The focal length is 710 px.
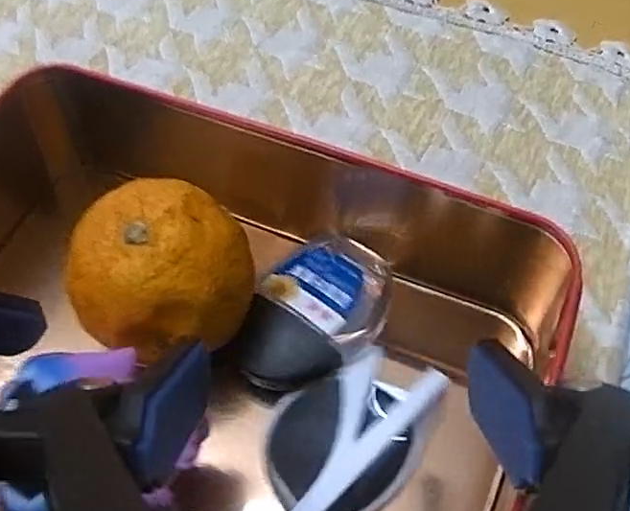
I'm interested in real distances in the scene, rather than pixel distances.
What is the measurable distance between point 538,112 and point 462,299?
11.3 centimetres

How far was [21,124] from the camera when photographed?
0.223m

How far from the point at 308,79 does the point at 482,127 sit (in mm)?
78

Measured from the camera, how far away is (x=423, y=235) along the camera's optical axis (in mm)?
209

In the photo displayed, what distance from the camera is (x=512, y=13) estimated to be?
33.2 centimetres

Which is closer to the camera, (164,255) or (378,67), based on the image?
(164,255)

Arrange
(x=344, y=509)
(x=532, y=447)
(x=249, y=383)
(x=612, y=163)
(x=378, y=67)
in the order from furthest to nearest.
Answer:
(x=378, y=67) > (x=612, y=163) > (x=249, y=383) > (x=344, y=509) > (x=532, y=447)

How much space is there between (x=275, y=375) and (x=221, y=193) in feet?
0.213

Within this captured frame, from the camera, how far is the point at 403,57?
0.312 metres

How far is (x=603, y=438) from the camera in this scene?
3.34 inches

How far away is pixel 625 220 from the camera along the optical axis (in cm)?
26.0

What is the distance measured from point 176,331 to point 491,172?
148 millimetres

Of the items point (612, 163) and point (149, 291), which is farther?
point (612, 163)

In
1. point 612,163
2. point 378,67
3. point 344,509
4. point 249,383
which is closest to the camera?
point 344,509

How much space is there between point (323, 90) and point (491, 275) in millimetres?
128

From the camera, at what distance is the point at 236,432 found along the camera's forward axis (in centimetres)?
20.9

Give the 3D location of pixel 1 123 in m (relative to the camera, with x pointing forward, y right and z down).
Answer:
(0.213, -0.102, -0.041)

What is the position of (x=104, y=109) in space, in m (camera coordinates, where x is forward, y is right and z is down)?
(0.224, -0.069, -0.047)

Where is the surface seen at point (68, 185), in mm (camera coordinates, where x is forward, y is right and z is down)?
(254, -91, -25)

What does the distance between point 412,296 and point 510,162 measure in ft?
0.276

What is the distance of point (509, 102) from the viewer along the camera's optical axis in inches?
11.66

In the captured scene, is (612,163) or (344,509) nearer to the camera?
(344,509)

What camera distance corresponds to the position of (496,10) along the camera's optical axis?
0.332 metres
